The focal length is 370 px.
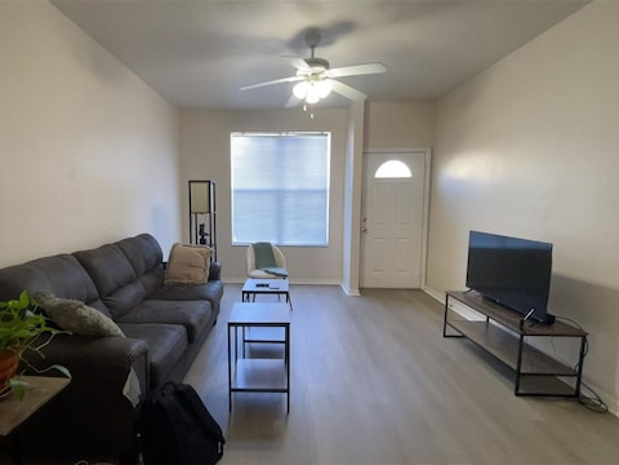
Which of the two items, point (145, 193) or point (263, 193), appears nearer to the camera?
point (145, 193)

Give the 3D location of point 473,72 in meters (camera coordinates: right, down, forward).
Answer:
(1.75, -1.72, 4.18)

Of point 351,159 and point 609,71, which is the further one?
point 351,159

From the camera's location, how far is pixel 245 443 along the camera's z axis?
2.04 m

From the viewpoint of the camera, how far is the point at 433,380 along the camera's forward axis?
9.55 feet

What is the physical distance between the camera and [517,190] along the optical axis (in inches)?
141

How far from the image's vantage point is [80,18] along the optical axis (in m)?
2.55

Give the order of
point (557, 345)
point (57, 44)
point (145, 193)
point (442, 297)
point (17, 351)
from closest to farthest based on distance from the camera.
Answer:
point (17, 351) < point (57, 44) < point (557, 345) < point (145, 193) < point (442, 297)

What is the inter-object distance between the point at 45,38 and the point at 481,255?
3.94 m

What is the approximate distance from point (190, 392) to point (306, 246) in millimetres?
3936

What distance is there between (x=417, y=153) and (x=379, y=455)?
4354mm

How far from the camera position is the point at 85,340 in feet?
5.81

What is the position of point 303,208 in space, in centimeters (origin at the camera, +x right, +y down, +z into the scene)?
(-11, -37, 574)

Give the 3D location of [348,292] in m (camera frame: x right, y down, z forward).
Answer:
(0.53, 0.85, 5.28)

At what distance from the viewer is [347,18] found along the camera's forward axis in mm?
2779

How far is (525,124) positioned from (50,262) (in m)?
3.94

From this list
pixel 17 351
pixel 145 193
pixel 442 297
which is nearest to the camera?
pixel 17 351

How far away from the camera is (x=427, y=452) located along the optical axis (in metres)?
2.08

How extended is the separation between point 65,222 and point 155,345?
125 centimetres

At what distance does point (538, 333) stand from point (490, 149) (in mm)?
2076

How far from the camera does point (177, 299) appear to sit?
3223 mm

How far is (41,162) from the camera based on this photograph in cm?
232

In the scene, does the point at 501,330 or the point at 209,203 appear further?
the point at 209,203
